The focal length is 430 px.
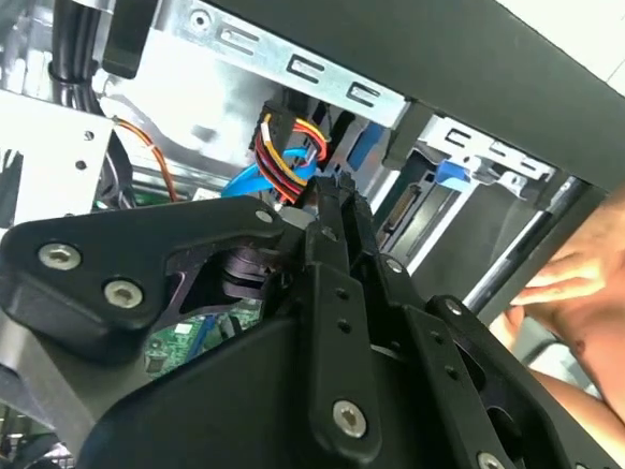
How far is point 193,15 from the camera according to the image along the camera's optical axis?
10.8cm

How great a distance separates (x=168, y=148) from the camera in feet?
0.992

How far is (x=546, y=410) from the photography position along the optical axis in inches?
3.62

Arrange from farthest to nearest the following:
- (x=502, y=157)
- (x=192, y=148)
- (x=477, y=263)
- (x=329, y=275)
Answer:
(x=192, y=148) → (x=477, y=263) → (x=502, y=157) → (x=329, y=275)

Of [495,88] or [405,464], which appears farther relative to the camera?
[495,88]

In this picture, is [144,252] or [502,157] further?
[502,157]

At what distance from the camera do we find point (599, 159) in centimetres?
19.2

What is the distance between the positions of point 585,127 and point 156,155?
236mm

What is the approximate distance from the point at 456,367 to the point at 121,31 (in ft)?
0.363

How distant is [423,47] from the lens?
0.435 feet

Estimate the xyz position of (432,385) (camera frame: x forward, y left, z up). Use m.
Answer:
(0.079, -0.022, -0.028)

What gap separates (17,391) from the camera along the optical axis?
0.236 feet

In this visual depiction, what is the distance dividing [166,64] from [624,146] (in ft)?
0.834

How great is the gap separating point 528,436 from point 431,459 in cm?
3.4

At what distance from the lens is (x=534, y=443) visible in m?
0.089

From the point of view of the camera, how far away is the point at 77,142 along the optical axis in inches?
4.88

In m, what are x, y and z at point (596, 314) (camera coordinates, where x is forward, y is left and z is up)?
(0.752, -0.500, -0.142)

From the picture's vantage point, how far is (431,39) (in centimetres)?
13.2

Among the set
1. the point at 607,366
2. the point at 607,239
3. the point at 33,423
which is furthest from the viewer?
the point at 607,366

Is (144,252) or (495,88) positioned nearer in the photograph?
(144,252)

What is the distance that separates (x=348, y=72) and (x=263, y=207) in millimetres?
51

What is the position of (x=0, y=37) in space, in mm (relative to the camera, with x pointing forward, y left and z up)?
(118, 89, 56)

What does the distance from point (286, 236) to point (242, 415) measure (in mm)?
59
